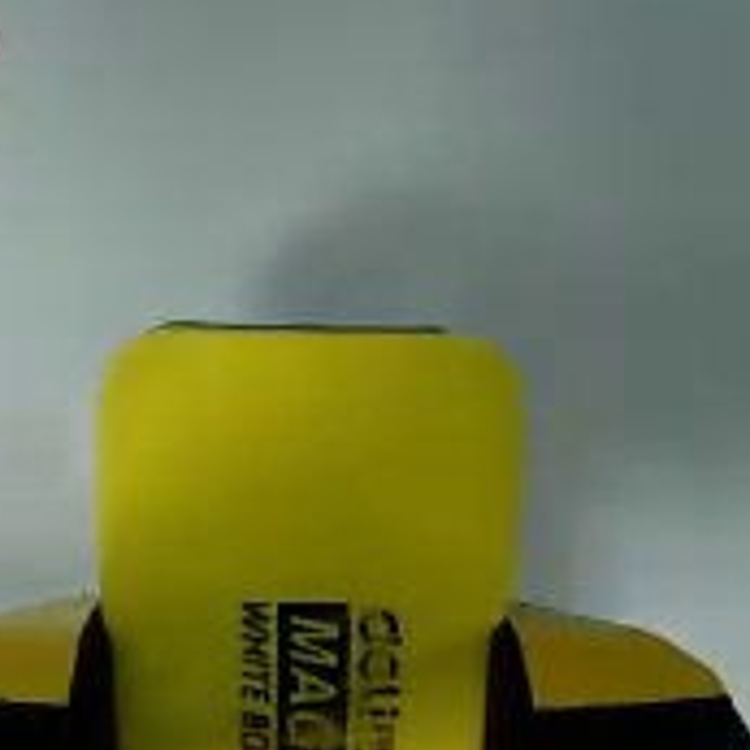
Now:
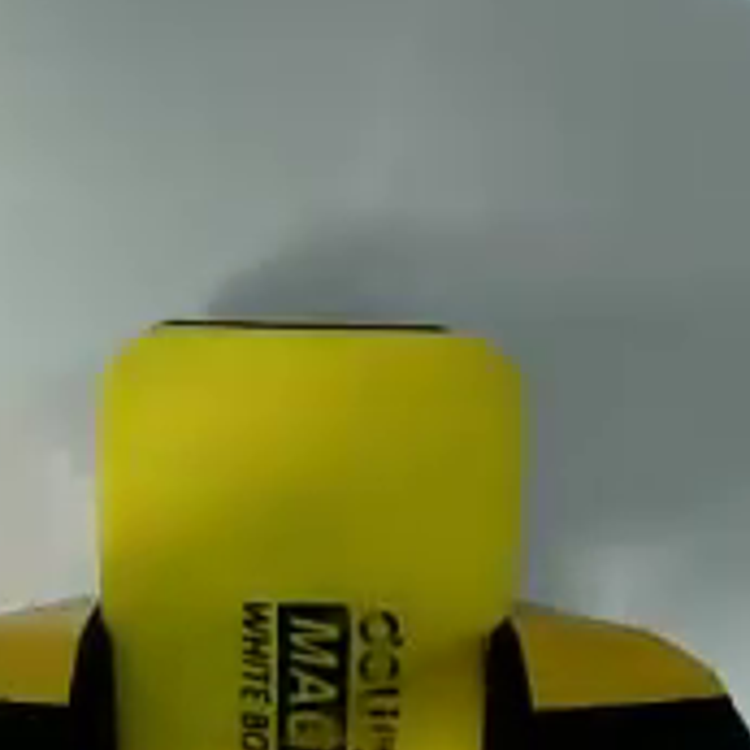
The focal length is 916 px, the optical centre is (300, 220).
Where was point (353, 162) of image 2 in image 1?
[354, 156]
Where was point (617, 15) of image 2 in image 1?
[600, 11]
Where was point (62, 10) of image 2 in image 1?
[77, 18]
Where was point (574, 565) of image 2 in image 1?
[569, 530]
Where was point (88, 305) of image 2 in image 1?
[109, 296]
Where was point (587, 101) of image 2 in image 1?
[573, 94]
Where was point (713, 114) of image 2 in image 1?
[692, 103]
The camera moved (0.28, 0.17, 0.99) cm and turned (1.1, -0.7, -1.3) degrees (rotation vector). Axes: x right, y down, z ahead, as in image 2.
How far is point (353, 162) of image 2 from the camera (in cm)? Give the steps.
In image 1: (354, 156)
Lens distortion: small
Without the rotation = (354, 156) rotated by (-1.1, 0.7, 1.3) degrees = (366, 175)
Parallax in x = 366 - 353 = 13 px
Pixels from centre = 366 - 300 = 66 px
Depth = (focal length * move right - pixels from centre * move ahead) / parallax = (916 * 0.28 - 66 * 0.99) / 13 = (256.48 - 65.34) / 13 = 191.14 / 13 = 14.7 cm
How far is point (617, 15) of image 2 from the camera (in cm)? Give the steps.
In image 1: (600, 11)
Lens distortion: too large to triangulate
Estimated depth: about 15.5 cm
